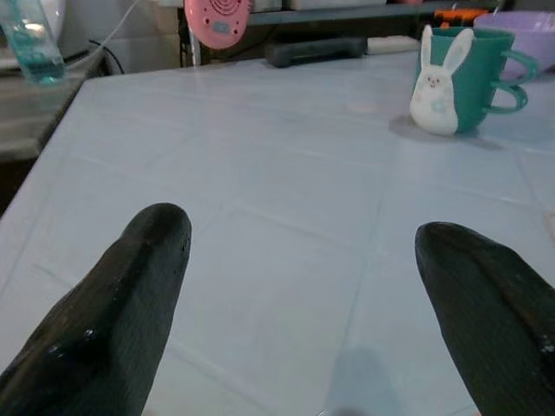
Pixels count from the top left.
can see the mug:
Yes
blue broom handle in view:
No
